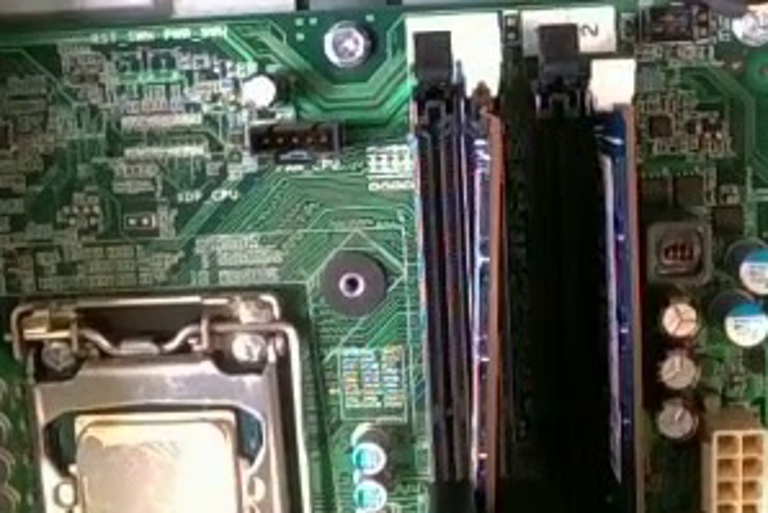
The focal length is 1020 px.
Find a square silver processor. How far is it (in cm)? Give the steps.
Location: (158, 473)
Edges: (82, 499), (241, 491)
Size in pixels = √((241 - 82)² + (499 - 491)²) = 159 px
True size ≈ 3.0 cm
Distance = focal length · true size / size in pixels = 1020 · 3.0 / 159 = 19.2 cm
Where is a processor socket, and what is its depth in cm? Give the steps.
Location: (163, 400)
Edges: (39, 476), (293, 438)
Size in pixels = √((293 - 39)² + (476 - 438)²) = 257 px
True size ≈ 4.8 cm
Distance = focal length · true size / size in pixels = 1020 · 4.8 / 257 = 19.1 cm
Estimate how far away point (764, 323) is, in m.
0.179
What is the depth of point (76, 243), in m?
0.189
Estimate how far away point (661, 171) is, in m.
0.184
